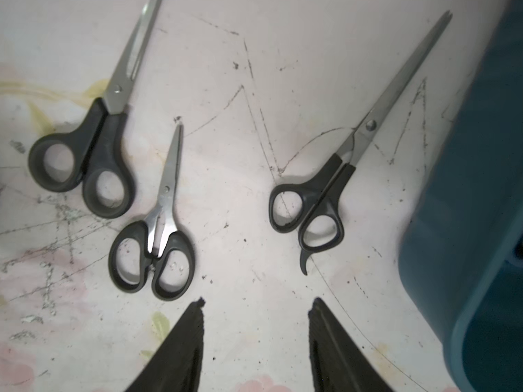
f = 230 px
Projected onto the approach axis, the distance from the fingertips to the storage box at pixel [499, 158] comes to 0.034 metres.
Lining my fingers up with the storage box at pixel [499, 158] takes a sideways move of 0.107 metres right.
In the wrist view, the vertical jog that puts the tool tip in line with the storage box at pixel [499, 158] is 0.051 metres up.
